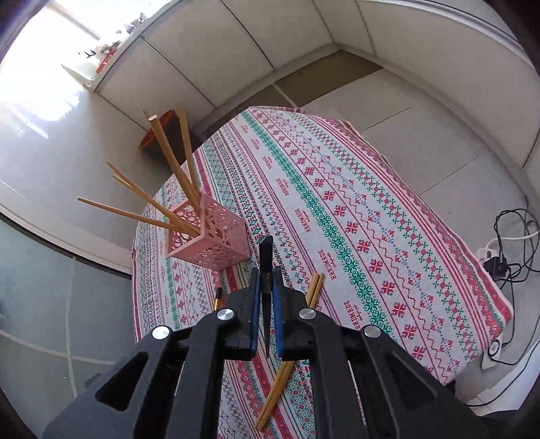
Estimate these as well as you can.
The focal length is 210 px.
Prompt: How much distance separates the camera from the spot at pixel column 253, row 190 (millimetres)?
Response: 354 millimetres.

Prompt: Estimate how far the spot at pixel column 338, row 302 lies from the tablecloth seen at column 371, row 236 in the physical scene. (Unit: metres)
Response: 0.085 metres.

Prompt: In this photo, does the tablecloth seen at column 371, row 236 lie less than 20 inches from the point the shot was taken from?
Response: Yes.

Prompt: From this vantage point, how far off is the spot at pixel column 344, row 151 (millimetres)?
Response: 288 millimetres.

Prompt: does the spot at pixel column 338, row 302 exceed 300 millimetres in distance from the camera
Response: No.

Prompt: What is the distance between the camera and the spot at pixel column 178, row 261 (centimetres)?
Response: 38.9 centimetres.

